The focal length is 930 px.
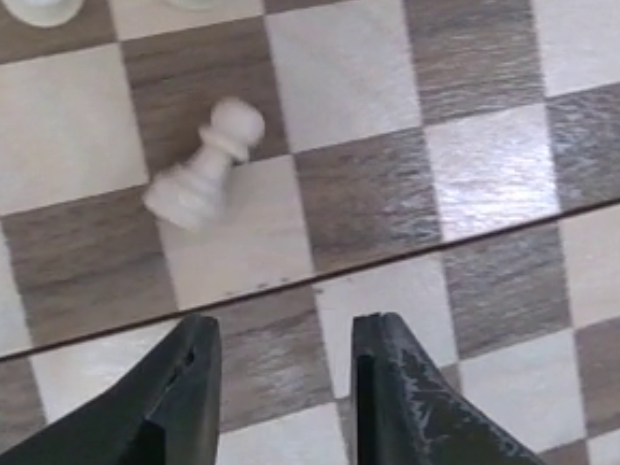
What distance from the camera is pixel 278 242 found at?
0.203 m

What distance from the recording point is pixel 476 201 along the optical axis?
0.698ft

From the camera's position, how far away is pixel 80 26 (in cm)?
18.4

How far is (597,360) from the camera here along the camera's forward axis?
0.230 metres

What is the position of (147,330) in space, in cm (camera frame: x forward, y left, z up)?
(20.0, 3.4, -2.1)

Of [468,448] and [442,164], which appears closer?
[468,448]

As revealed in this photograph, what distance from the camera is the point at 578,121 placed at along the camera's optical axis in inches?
8.47

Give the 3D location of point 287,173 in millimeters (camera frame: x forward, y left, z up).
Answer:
(201, 5, 13)

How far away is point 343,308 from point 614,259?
0.229 feet

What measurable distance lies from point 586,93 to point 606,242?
0.037 metres

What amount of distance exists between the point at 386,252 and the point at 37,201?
0.249 feet

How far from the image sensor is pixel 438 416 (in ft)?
0.325

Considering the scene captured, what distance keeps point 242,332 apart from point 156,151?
4.4cm

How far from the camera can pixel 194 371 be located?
0.118 meters

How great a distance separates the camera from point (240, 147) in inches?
7.72

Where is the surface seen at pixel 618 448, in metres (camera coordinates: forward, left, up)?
(0.237, -0.079, -0.055)

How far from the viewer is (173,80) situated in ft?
0.626

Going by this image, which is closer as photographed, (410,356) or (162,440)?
(162,440)

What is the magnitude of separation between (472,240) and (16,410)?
10.6 centimetres

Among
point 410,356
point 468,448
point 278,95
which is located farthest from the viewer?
point 278,95

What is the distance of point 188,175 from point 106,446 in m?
0.109

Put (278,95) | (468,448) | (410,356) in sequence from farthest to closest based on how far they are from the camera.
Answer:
(278,95) > (410,356) > (468,448)
